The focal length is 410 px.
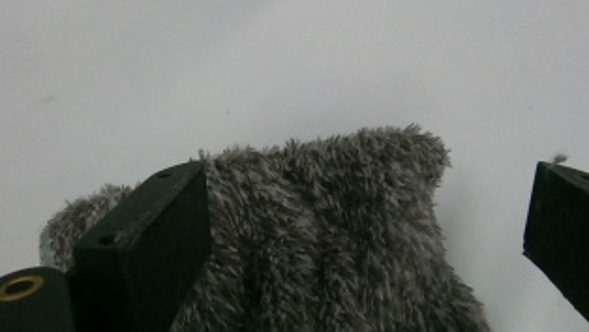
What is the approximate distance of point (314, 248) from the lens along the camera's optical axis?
4.59 inches

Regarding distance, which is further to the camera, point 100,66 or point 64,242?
point 100,66

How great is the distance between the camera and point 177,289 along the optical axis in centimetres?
8.0

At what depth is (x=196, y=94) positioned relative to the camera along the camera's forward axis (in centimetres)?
19.0

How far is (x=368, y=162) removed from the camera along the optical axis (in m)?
0.121

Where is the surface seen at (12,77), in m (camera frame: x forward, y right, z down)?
(0.200, -0.130, -0.041)

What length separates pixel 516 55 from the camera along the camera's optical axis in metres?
0.192

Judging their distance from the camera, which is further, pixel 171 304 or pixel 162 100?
pixel 162 100

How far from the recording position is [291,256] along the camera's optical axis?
0.111m

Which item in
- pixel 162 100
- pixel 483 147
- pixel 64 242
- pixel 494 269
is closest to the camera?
pixel 64 242

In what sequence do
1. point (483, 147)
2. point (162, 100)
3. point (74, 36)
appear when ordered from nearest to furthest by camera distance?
1. point (483, 147)
2. point (162, 100)
3. point (74, 36)

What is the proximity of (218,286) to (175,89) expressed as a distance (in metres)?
0.115

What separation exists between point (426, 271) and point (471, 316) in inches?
0.82

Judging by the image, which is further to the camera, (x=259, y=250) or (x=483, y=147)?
(x=483, y=147)

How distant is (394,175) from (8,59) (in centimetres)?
19.5

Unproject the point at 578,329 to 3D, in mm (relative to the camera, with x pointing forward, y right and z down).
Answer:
(134, 99, 57)

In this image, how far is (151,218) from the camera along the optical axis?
0.237ft

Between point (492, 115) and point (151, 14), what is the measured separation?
0.177 m

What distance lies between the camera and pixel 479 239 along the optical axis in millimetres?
151

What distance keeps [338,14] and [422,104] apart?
0.069 m

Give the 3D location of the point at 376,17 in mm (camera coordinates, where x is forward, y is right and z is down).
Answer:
(208, 43, -78)

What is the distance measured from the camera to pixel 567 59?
0.190m

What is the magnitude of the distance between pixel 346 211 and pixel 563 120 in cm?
12.3
